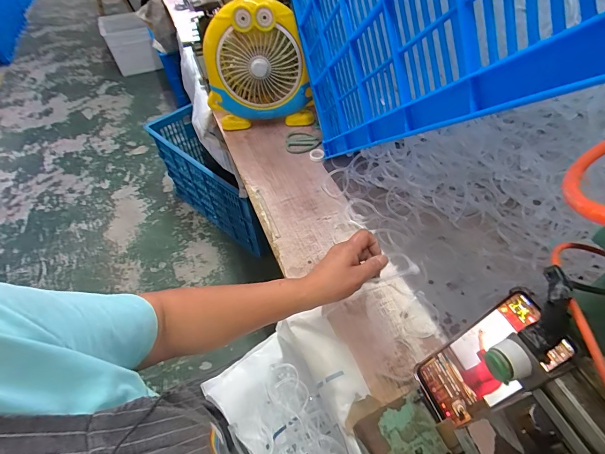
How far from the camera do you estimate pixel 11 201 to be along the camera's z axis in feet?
5.914

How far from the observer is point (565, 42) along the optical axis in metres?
0.196

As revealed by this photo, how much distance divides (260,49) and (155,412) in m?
0.738

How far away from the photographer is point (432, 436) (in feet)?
1.196

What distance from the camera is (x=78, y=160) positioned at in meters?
1.988

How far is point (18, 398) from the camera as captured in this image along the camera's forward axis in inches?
7.76

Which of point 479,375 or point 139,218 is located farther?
point 139,218

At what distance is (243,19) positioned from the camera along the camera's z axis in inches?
26.63

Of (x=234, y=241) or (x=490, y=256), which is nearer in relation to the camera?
(x=490, y=256)

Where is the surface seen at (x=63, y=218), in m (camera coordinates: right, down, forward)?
(-1.195, -0.046, 1.708)

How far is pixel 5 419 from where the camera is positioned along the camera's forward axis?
0.189 metres

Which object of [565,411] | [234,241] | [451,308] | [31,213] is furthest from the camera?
[31,213]

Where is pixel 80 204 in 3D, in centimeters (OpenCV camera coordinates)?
(-114.3, -11.8, 175.3)

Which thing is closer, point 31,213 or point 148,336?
point 148,336

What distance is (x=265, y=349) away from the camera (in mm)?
607

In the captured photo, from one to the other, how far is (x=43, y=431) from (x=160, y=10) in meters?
1.931

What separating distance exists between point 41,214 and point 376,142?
1.915 metres

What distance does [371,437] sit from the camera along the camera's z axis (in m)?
0.369

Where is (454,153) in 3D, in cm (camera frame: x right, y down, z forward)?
(24.6, -11.9, 51.7)

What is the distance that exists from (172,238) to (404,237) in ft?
4.215

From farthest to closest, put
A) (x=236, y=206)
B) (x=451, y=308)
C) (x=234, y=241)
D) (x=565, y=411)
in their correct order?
(x=234, y=241)
(x=236, y=206)
(x=451, y=308)
(x=565, y=411)

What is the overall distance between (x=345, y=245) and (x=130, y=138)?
2129 mm

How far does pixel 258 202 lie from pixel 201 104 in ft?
1.598
